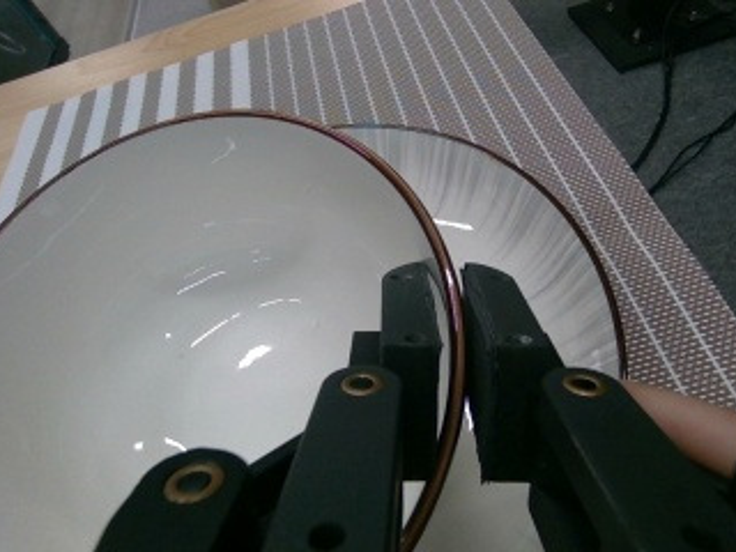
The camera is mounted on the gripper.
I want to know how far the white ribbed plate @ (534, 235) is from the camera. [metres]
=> About 0.158 metres from the camera.
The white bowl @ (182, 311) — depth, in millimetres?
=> Estimated at 182 millimetres.
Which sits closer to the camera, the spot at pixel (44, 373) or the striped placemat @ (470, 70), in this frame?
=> The spot at pixel (44, 373) is in front.
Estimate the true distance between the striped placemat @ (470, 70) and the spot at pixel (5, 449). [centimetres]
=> About 23.8 centimetres apart.
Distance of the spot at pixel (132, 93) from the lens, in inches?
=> 12.4 inches, roughly.
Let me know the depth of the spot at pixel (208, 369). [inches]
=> Roughly 7.1 inches.
